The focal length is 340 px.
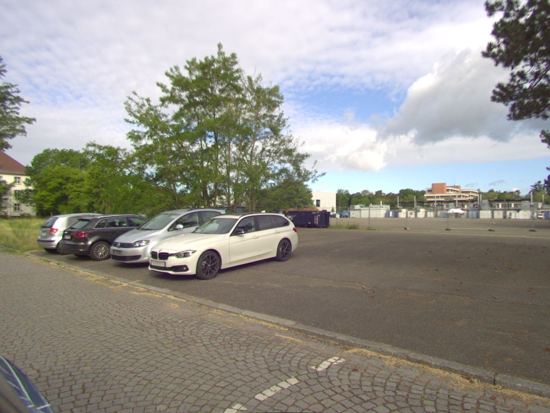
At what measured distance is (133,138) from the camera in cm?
1765

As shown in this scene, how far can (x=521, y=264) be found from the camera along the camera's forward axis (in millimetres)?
8422

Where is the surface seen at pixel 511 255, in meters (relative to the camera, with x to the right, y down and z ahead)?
(6.86, 1.39, 9.71)

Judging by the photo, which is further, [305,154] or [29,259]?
[305,154]

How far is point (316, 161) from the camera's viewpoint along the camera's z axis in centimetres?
2351

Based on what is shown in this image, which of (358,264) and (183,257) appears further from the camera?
(358,264)

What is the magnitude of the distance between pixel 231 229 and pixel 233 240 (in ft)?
0.99

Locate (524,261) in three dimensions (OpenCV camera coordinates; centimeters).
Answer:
(663, 142, 889)

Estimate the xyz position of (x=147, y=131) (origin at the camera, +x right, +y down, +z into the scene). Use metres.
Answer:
(-6.81, -3.87, 18.57)

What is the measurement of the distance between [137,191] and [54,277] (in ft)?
27.9

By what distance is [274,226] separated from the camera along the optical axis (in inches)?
392

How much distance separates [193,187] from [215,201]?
5.16ft

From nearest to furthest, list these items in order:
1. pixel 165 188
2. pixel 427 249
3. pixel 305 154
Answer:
pixel 427 249 → pixel 165 188 → pixel 305 154

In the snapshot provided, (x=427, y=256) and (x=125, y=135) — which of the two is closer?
(x=427, y=256)

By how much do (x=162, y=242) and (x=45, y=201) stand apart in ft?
245

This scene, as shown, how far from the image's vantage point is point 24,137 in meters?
64.9

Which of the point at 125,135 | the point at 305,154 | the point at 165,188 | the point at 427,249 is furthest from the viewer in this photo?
the point at 305,154

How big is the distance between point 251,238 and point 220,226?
5.18 ft

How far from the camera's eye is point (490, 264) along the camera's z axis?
336 inches

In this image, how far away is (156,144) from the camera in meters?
17.2

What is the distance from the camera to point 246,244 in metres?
8.79

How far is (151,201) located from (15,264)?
5990mm

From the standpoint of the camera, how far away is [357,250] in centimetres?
1200
